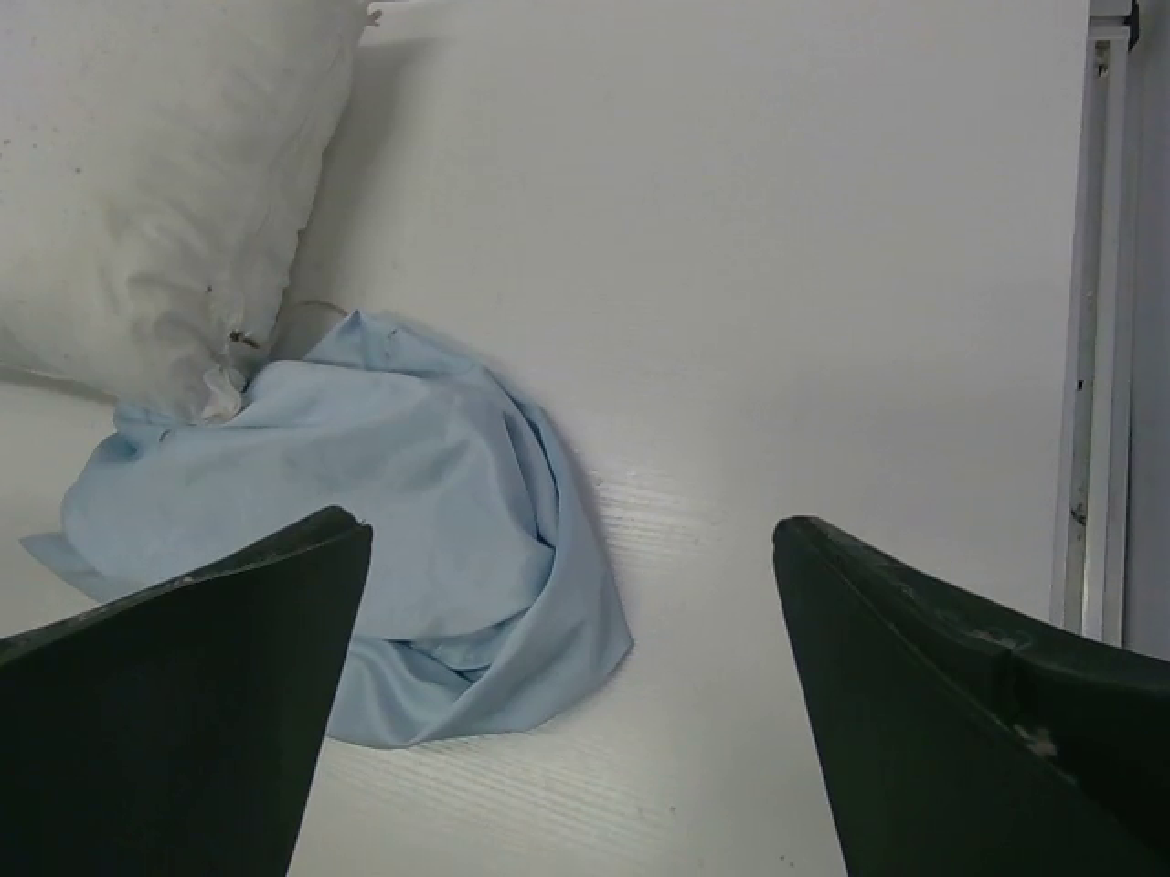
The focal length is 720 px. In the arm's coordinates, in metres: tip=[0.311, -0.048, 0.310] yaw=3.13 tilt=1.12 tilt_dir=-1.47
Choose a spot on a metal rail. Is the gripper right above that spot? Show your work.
Metal rail: at (1097, 329)
Spot straight below the gripper: (691, 577)
Error right in the picture ≈ 0.247 m
Error up in the picture ≈ 0.146 m
Picture right, in the arm's axes = (cos(yaw), sin(yaw)) = (cos(3.13), sin(3.13)) = (-1.000, 0.012)
Picture up, in the arm's axes = (-sin(yaw), cos(yaw)) = (-0.012, -1.000)
Move = error right × picture right + error up × picture up = 0.247 × (-1.000, 0.012) + 0.146 × (-0.012, -1.000) = (-0.249, -0.143) m
Target = tip + move = (0.311, -0.048) + (-0.249, -0.143) = (0.062, -0.191) m
Length of the move = √((-0.249)² + (-0.143)²) = 0.287 m
Lined up (within 0.02 m)? 0.287 ≥ 0.02, so no
